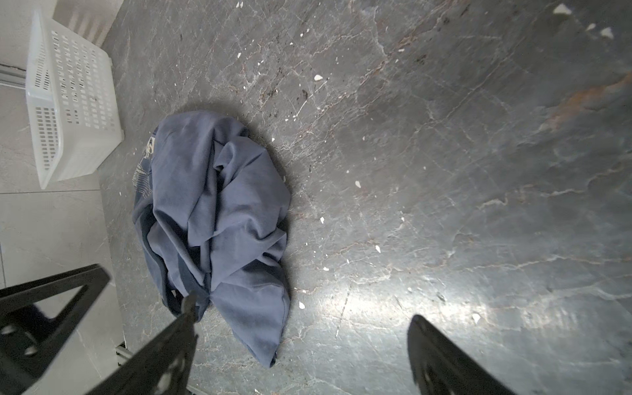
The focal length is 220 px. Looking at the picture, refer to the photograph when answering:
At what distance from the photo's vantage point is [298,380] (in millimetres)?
259

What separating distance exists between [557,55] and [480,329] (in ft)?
0.564

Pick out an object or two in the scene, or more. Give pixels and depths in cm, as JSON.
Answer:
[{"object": "white perforated basket", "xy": [44, 130], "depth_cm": 56.4}]

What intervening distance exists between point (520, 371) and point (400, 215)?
12.2cm

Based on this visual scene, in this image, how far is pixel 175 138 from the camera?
0.275m

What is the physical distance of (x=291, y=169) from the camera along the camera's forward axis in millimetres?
241

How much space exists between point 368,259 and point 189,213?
0.201m

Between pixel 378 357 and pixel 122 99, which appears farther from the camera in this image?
pixel 122 99

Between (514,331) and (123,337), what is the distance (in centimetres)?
88.9

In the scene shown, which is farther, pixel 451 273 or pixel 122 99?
pixel 122 99

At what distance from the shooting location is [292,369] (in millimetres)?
262

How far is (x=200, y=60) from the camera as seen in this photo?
0.314 m

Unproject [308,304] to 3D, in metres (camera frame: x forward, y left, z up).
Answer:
(0.243, -0.005, -0.111)

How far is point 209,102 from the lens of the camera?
31.1 centimetres

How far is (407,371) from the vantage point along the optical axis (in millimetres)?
191

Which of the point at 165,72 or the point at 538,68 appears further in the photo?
the point at 165,72

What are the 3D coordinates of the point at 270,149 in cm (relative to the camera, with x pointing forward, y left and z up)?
(25.6, 3.9, 5.1)

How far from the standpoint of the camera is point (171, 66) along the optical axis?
14.03 inches
